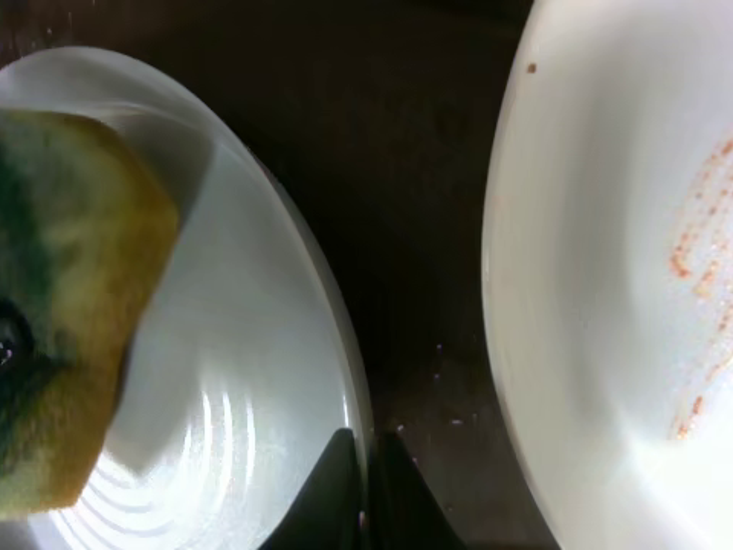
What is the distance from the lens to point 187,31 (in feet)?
0.449

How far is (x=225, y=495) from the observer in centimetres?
13.4

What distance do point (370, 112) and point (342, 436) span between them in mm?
73

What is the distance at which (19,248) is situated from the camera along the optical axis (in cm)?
11.6

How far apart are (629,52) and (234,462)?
0.407 ft

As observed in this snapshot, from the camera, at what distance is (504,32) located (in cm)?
10.2

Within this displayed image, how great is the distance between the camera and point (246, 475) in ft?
0.424

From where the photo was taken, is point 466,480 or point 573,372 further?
point 466,480

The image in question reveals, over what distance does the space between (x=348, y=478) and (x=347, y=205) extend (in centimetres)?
6.7

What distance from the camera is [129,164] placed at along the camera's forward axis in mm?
114

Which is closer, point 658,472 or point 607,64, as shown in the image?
point 607,64

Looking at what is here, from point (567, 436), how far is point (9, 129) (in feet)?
0.443

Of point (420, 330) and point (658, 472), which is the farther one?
point (420, 330)

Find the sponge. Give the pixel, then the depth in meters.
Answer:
[49, 262], 0.115 meters

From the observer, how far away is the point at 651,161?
0.074 metres

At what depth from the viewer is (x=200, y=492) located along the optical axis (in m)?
0.138

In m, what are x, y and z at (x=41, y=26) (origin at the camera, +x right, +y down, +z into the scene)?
(-0.108, -0.082, 0.162)

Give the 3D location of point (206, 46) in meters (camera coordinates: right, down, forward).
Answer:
(-0.044, -0.062, 0.134)
